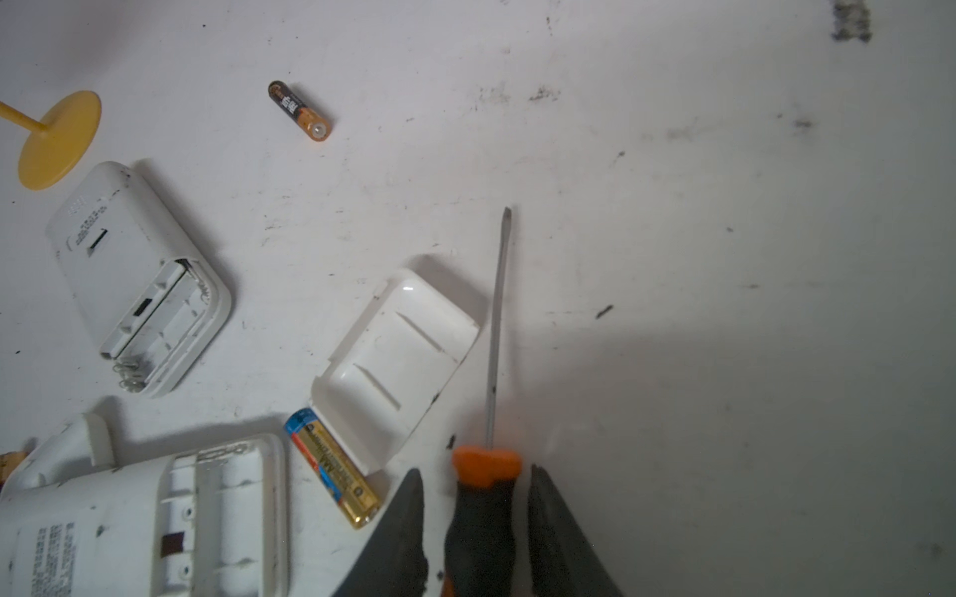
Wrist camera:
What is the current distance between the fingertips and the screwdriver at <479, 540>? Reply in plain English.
From the fingertips, the distance to the screwdriver at <479, 540> comes to 0.012 metres.

